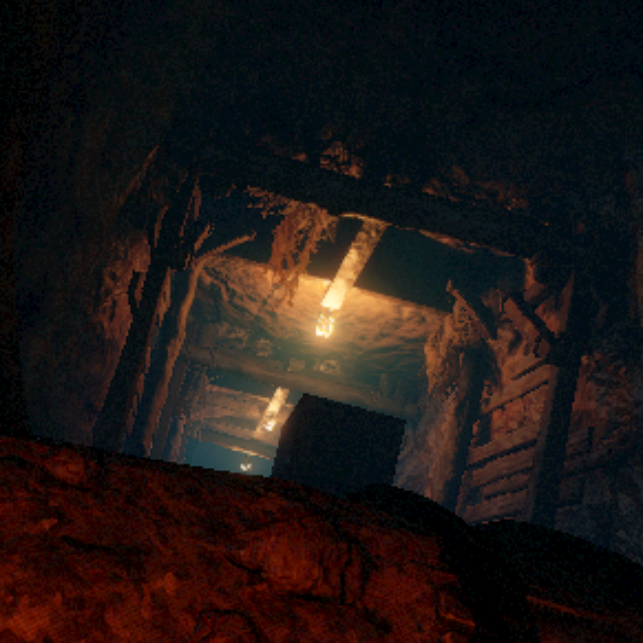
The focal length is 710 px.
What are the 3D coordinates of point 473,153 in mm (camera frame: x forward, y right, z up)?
(7929, 1428, 1580)

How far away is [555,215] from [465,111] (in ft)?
5.19

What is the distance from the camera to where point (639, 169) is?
7367 mm

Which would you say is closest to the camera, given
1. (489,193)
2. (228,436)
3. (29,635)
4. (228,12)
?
(29,635)

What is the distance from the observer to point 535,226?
7753mm

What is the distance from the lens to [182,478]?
2.31m

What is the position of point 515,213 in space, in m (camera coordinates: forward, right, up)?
(8.56, 2.01, 1.07)

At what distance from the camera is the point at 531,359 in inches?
355

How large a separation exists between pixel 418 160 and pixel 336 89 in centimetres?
126

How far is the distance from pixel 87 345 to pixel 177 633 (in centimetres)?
625

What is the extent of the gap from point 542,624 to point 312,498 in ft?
2.79

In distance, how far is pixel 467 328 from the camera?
1063 centimetres

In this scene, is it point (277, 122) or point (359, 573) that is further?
point (277, 122)

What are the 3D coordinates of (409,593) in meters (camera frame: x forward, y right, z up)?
(2.09, 0.26, -0.82)

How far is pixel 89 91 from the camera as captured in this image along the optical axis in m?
5.04

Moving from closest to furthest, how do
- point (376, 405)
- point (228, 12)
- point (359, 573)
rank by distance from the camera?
point (359, 573), point (228, 12), point (376, 405)

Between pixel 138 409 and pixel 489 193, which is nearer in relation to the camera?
pixel 489 193

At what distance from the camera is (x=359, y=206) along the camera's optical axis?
7.61m

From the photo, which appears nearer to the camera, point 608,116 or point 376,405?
point 608,116

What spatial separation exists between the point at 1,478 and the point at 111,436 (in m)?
4.70

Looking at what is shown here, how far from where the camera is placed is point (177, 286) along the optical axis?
9945 millimetres

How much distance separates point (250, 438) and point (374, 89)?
13701mm

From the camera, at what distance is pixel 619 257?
25.5 ft
